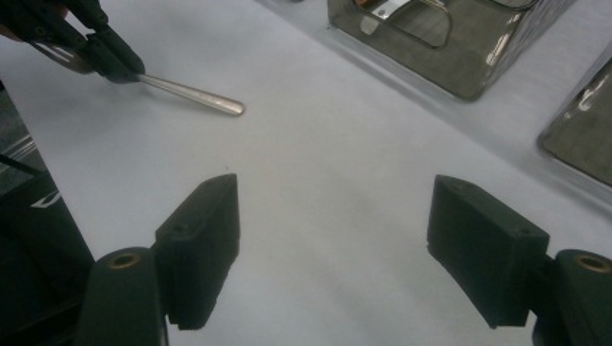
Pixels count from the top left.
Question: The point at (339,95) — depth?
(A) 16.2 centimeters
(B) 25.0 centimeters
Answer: B

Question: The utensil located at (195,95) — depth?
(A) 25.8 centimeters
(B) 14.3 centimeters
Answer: A

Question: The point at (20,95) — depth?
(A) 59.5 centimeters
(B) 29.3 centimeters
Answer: B

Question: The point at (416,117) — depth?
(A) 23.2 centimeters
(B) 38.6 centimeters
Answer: A

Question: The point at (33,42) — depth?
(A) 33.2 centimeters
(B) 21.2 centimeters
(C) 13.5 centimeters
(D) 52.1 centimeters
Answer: B

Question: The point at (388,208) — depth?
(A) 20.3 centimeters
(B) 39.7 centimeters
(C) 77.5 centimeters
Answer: A

